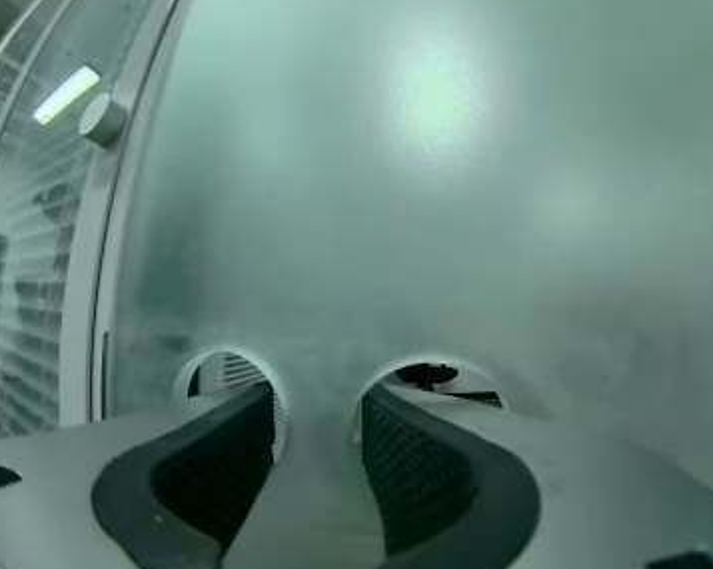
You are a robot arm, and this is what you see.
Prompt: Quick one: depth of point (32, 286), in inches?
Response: ~5.5 in

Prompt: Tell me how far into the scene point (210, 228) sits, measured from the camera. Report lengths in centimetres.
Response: ~11.0 cm

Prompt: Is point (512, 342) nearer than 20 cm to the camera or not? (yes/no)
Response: yes

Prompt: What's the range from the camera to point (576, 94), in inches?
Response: ~3.9 in

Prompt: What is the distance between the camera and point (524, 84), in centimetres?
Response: ~10.1 cm

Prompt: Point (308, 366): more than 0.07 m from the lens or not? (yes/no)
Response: yes

